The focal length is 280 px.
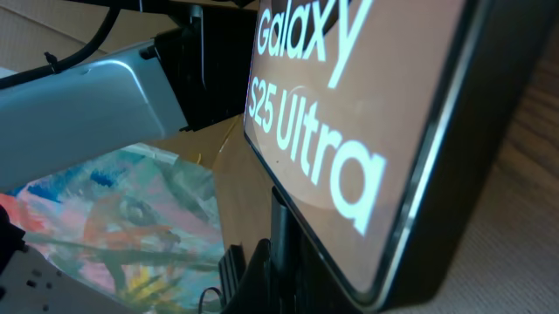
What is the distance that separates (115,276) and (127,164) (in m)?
0.52

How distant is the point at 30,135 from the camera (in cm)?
16.0

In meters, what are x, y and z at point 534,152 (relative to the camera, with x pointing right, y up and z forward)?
(0.204, 0.003, 0.222)

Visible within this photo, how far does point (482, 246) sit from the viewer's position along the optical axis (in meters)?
0.23

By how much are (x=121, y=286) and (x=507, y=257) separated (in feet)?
4.06

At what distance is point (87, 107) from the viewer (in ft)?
0.54

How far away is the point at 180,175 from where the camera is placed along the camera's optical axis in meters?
0.88

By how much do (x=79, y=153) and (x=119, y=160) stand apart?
69.9cm

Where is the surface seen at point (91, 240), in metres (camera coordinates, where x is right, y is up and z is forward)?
(-0.611, -0.279, 0.924)

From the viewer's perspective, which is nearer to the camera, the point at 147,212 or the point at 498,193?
the point at 498,193

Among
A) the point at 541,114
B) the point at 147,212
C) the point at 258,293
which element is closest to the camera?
the point at 258,293

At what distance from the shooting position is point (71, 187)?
0.80m

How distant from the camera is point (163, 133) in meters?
0.18

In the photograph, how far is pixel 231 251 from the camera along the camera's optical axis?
0.55m

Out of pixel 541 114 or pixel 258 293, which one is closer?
pixel 258 293

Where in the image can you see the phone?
(349, 131)

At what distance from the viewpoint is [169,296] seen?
1.18m

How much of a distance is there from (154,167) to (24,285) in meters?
0.63
